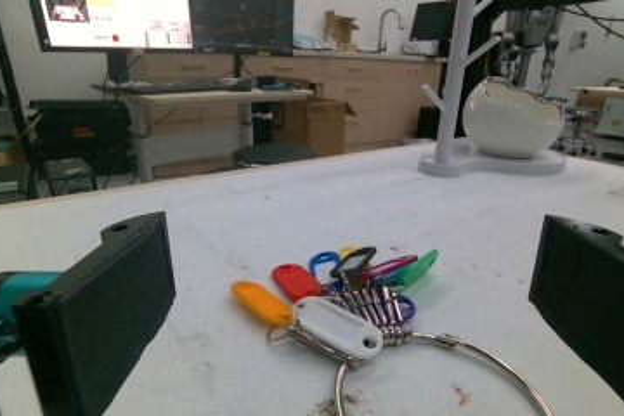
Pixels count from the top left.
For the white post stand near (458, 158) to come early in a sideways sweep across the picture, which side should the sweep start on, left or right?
Right
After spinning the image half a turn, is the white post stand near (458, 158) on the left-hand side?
Yes
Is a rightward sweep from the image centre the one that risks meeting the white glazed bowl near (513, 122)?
Yes
